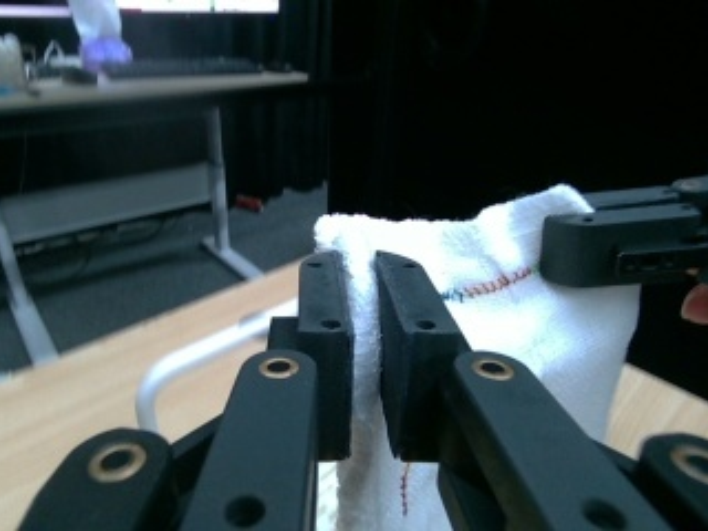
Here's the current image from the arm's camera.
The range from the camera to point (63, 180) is 1.72 m.
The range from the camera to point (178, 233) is 2.09 m.
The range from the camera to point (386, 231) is 0.12 m.
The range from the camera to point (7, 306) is 1.52 m.
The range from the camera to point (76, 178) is 1.75 m.
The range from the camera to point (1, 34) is 1.24 m.
